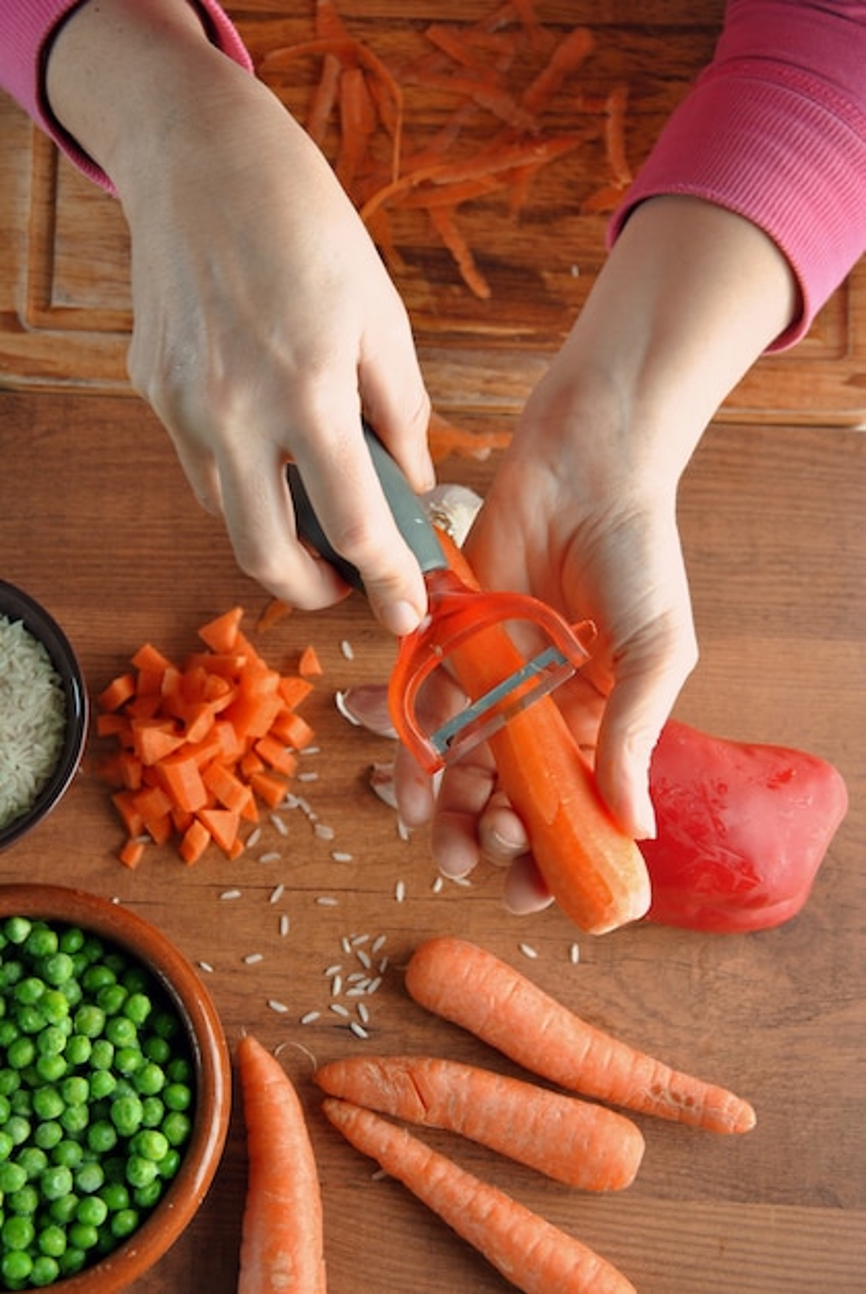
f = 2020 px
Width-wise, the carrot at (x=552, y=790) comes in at 0.026 m.
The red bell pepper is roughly 0.073 m across.
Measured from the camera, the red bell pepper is 0.726 m away.
